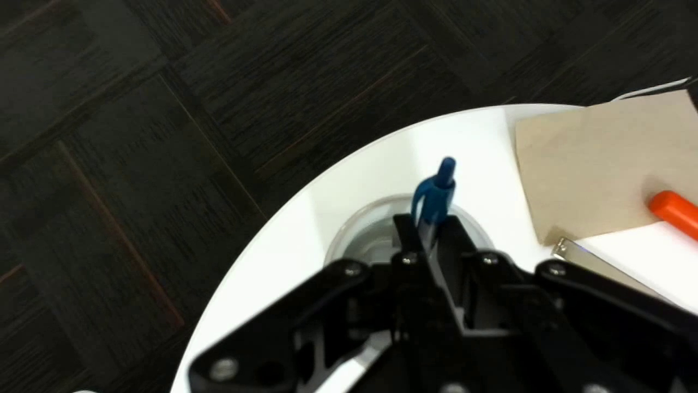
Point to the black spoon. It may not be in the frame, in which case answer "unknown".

unknown

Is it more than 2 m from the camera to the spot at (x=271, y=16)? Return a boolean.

False

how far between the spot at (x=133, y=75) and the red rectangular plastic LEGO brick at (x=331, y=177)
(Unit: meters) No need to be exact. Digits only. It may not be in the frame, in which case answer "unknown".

unknown

